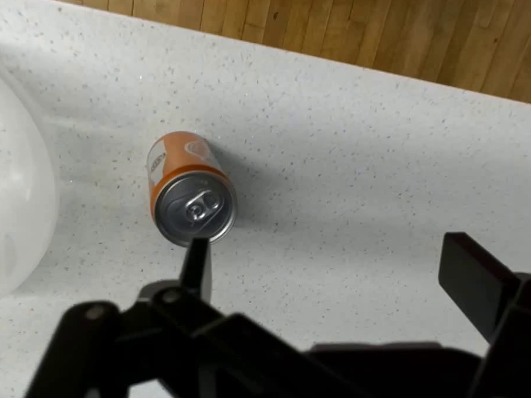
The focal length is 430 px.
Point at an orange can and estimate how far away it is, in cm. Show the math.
Position in the image: (190, 187)
Edge pixels: (150, 195), (229, 179)
Apparent size = sqrt((229 - 150)**2 + (195 - 179)**2) = 81 px
Physical size ~ 5.1 cm
Depth = focal length * physical size / apparent size = 430 * 5.1 / 81 = 27.1 cm
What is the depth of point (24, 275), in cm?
28.0
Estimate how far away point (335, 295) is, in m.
0.46
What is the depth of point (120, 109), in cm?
33.8
